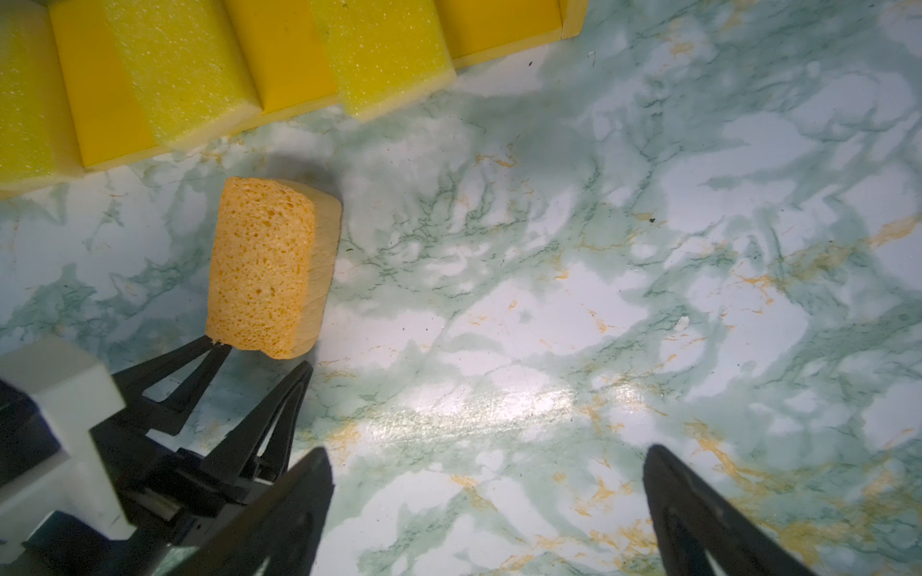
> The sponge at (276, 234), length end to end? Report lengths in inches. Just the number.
4.4
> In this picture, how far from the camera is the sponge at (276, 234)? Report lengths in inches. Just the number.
8.4
